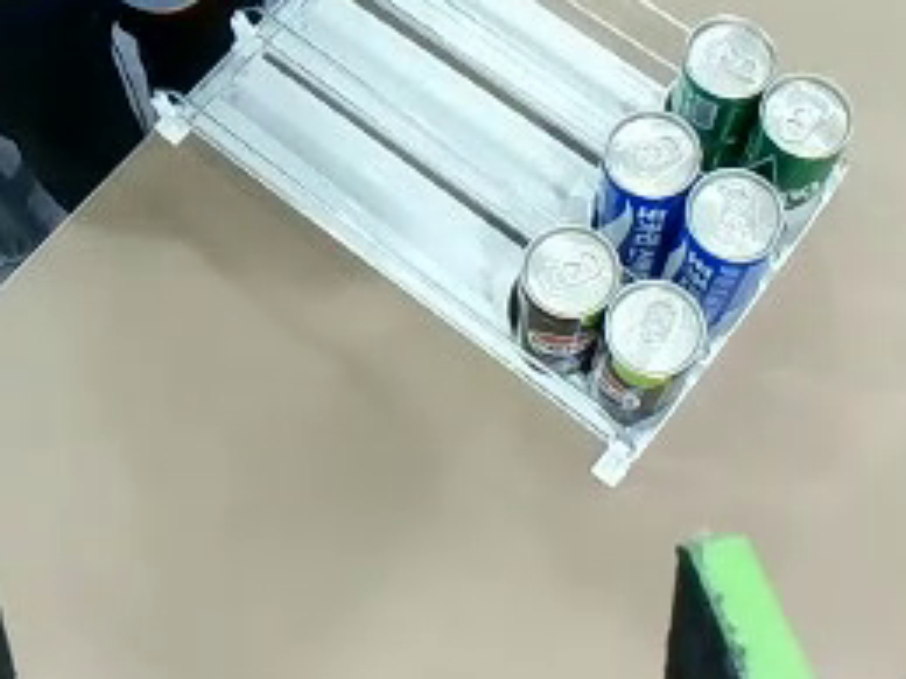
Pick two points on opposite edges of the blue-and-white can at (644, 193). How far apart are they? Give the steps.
Real size ≈ 4.4 cm
Endpoints: (602, 178), (681, 206)
Apparent size = √((681 − 602)² + (206 − 178)²) = 84 px
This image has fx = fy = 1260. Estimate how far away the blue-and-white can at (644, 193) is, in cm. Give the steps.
Depth = focal length × real size / apparent size = 1260 × 4.4 / 84 = 66.0 cm
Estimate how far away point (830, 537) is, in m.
0.683
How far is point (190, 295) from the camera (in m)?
0.792
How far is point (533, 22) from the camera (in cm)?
84.3
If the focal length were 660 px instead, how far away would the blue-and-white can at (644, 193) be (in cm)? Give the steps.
Depth = focal length × real size / apparent size = 660 × 4.4 / 84 = 34.6 cm
